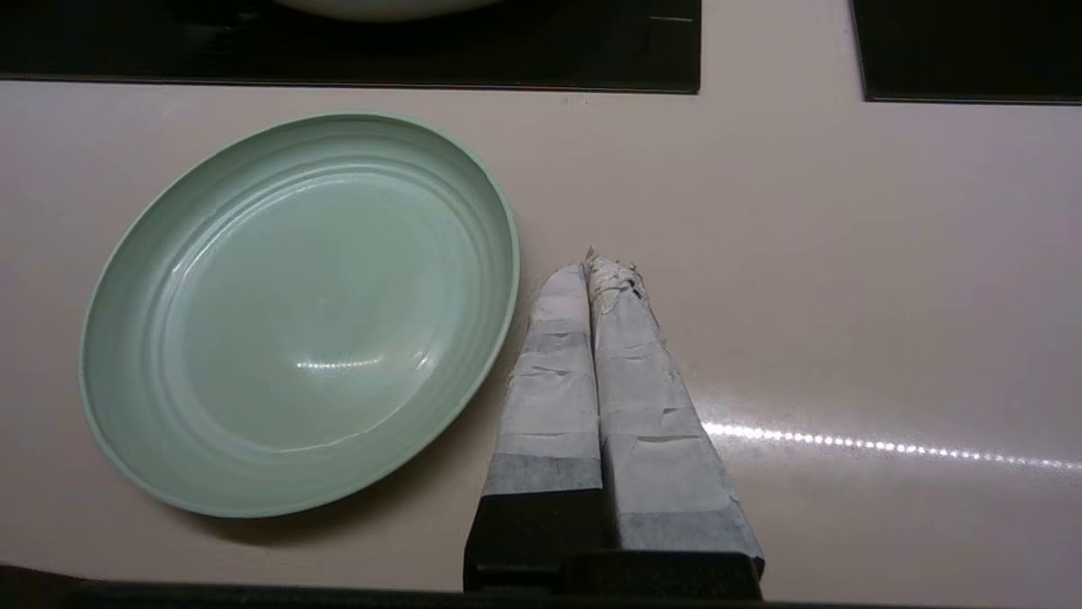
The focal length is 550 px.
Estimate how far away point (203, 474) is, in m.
0.224
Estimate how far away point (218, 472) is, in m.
0.227
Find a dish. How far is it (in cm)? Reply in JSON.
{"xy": [296, 314], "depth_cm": 25.9}
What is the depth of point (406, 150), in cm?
28.2
